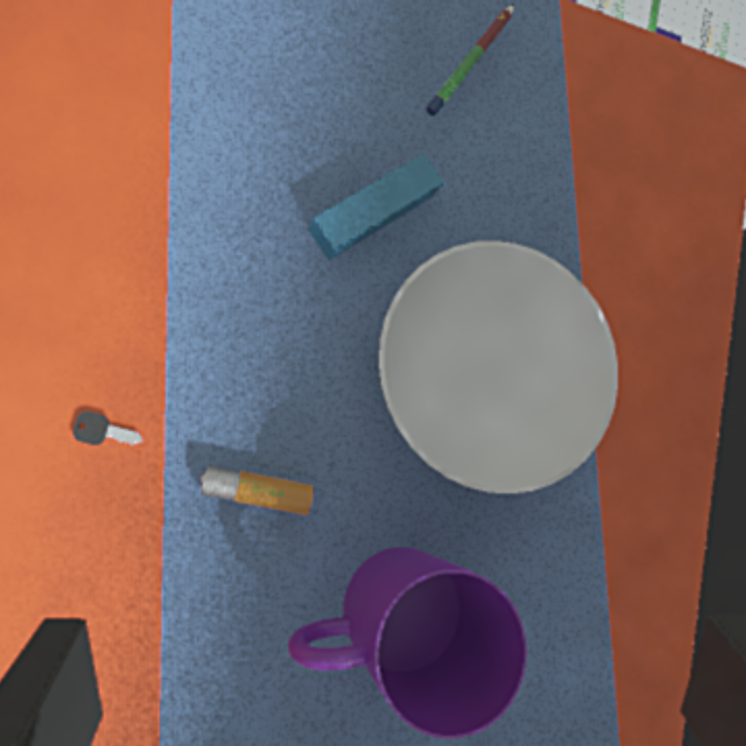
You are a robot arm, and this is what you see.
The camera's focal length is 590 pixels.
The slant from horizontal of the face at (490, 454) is 35 degrees.
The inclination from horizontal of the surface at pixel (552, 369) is 29 degrees.
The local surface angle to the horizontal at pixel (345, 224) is 1 degree.
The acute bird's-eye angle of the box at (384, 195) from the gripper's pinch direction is 34 degrees.
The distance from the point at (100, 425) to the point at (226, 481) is 3 inches.
